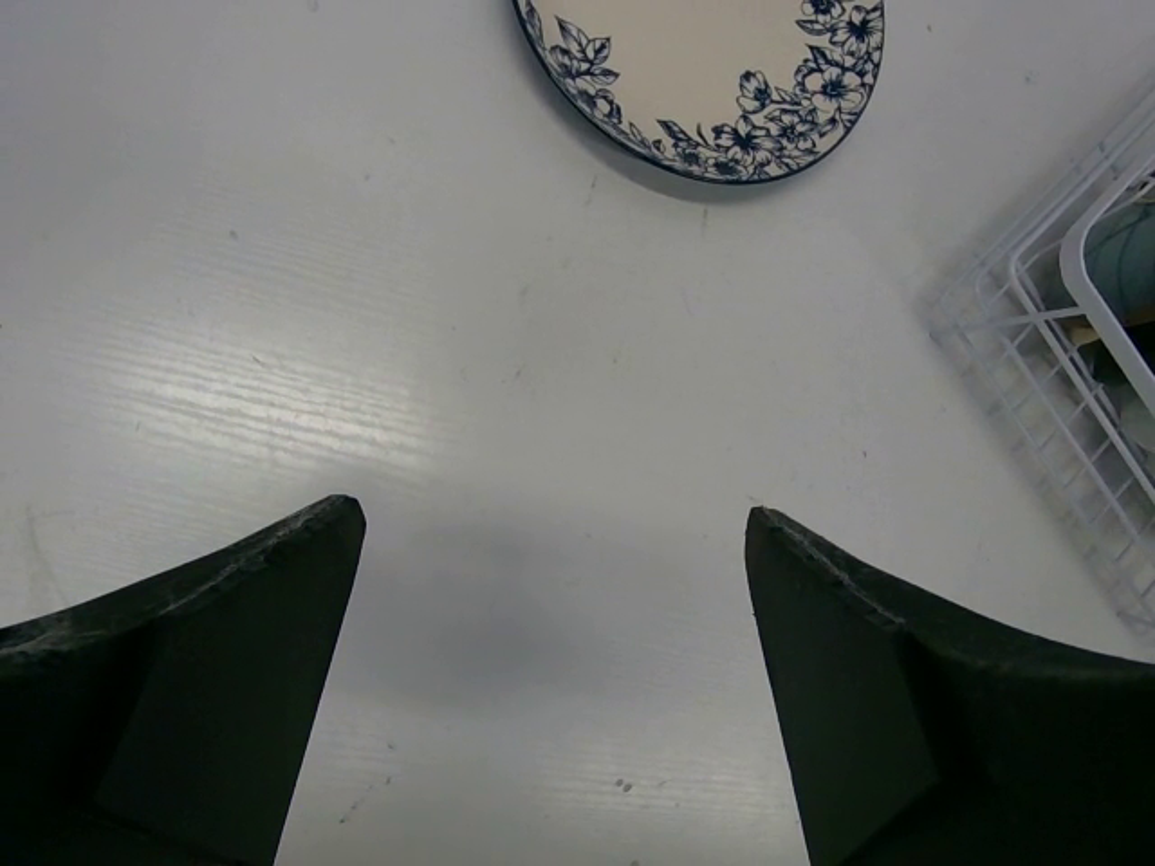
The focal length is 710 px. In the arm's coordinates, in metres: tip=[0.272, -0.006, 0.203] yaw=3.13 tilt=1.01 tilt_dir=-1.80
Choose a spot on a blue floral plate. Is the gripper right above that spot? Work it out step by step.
Blue floral plate: pixel (735, 91)
Spot straight below the gripper: (437, 511)
Gap right in the picture ~ 0.153 m
Gap up in the picture ~ 0.228 m
Picture right, in the arm's axes = (cos(yaw), sin(yaw)) = (cos(3.13), sin(3.13)) = (-1.000, 0.012)
Picture up, in the arm's axes = (-sin(yaw), cos(yaw)) = (-0.012, -1.000)
Move = gap right * picture right + gap up * picture up = 0.153 * (-1.000, 0.012) + 0.228 * (-0.012, -1.000) = (-0.156, -0.226) m
New position = tip + move = (0.272, -0.006) + (-0.156, -0.226) = (0.116, -0.232) m
Distance to move = sqrt((-0.156)**2 + (-0.226)**2) = 0.275 m
Lined up (within 0.02 m)? 0.275 >= 0.02, so no
